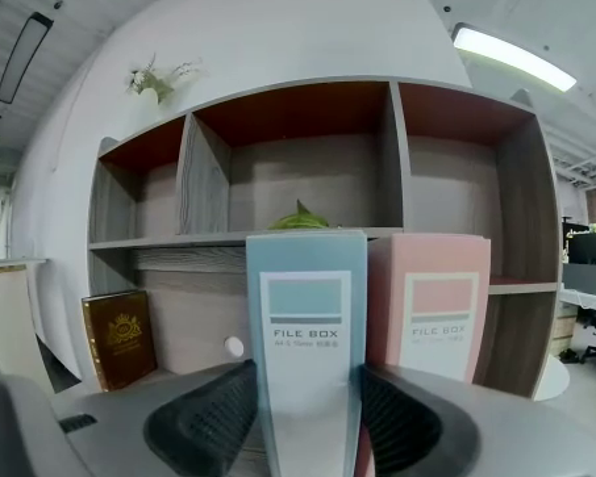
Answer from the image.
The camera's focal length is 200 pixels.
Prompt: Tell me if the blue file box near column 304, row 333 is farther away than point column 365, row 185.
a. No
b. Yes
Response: a

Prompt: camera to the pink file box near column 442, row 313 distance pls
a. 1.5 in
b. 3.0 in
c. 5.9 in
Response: b

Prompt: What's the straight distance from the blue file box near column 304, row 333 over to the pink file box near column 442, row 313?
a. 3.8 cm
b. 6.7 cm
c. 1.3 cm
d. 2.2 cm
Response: b

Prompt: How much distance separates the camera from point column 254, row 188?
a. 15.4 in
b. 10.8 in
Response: a

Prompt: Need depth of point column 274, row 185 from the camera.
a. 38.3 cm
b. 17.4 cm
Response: a

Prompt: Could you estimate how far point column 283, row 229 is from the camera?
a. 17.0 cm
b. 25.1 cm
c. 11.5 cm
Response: b

